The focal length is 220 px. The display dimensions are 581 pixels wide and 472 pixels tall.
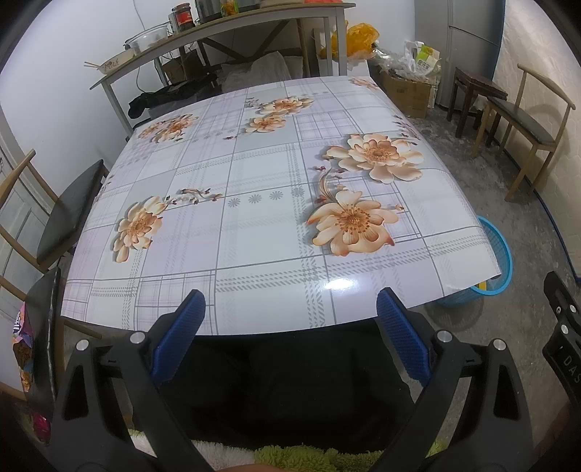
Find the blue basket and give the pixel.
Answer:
(504, 261)

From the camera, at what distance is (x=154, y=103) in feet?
2.847

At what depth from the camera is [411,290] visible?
163 mm

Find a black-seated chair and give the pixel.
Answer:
[69, 211]

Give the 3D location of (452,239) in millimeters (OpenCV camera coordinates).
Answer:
(162, 8, 182)

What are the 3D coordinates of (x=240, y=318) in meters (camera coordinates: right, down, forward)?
(-0.041, 0.071, 0.169)

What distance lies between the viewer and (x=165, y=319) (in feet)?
0.243

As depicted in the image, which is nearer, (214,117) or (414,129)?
(414,129)

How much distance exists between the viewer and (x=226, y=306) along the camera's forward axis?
17.6 centimetres

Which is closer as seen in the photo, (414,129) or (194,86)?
(414,129)

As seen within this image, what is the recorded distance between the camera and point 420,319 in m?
0.073

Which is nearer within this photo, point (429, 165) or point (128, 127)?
point (429, 165)

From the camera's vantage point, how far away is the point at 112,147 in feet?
4.005

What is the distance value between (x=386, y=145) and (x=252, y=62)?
1286mm

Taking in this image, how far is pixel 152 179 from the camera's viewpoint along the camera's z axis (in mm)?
313

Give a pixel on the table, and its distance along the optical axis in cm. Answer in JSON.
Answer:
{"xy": [254, 232], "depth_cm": 21.8}

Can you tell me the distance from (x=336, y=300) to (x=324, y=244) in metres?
0.054

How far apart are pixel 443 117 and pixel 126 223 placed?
73.75 inches

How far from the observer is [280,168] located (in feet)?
0.899

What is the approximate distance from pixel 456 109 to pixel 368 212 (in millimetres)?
1763
